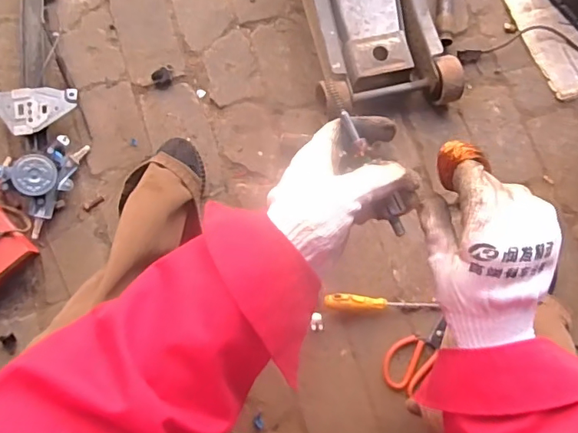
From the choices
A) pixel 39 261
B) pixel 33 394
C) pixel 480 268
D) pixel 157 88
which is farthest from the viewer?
pixel 157 88

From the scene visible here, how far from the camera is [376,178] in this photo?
1.152 feet

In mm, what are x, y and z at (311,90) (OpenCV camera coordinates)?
(44, -250, 955)

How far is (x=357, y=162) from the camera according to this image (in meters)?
0.377

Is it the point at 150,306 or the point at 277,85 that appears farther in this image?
the point at 277,85

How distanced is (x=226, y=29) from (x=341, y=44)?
0.241 metres

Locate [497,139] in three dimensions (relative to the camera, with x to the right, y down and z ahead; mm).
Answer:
(401, -152, 957)

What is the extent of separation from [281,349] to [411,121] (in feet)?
2.299

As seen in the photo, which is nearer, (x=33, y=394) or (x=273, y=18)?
(x=33, y=394)

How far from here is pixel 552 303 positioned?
2.347 feet

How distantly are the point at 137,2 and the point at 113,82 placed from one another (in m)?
0.177

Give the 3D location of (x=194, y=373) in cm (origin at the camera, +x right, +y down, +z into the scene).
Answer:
(-6.0, 9.8, 31.9)

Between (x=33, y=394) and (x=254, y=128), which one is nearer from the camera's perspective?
(x=33, y=394)

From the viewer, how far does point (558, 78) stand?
98.2 centimetres

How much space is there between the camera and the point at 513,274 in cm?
35.8

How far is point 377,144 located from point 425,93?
0.608 metres

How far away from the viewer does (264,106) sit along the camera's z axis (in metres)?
0.942

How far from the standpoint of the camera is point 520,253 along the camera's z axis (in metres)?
0.356

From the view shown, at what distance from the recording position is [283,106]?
3.105 ft

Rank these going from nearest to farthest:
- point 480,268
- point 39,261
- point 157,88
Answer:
point 480,268 < point 39,261 < point 157,88

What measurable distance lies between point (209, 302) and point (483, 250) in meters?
0.194

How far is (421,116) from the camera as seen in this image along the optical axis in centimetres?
95.3

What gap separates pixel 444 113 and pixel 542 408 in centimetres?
69.3
